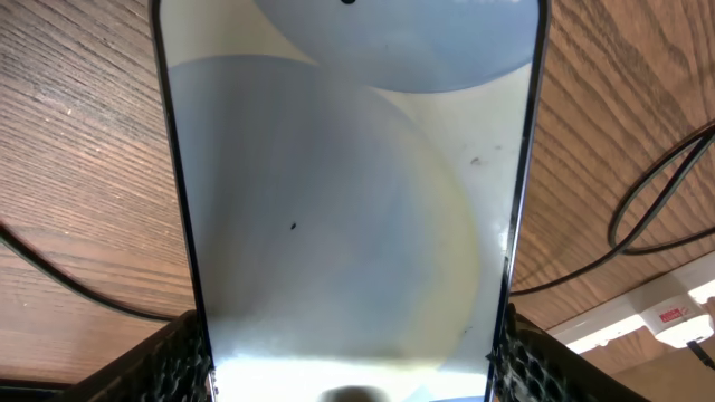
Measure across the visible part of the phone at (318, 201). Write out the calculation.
True span ~ 7.4 cm
Endpoints: (180, 201), (522, 201)
Span in pixels = 522 - 180 = 342 px
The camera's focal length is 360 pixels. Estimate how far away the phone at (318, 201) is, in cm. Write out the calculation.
Depth = focal length * true span / span in pixels = 360 * 7.4 / 342 = 7.8 cm
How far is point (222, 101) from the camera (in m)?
0.071
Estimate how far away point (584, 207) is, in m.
0.263
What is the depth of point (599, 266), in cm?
33.8
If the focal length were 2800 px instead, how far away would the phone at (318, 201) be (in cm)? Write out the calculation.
Depth = focal length * true span / span in pixels = 2800 * 7.4 / 342 = 60.6 cm
